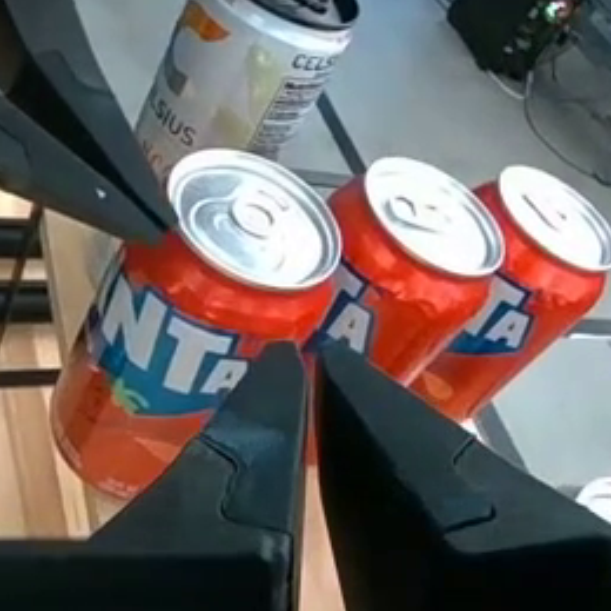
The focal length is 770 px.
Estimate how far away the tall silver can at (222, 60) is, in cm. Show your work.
Actual size ≈ 5.3 cm
Endpoints: (172, 35), (313, 105)
Apparent size = √((313 - 172)² + (105 - 35)²) = 157 px
Depth = focal length × actual size / apparent size = 770 × 5.3 / 157 = 26.0 cm
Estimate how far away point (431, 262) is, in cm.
23.9
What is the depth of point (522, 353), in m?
0.298
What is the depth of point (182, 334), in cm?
20.9
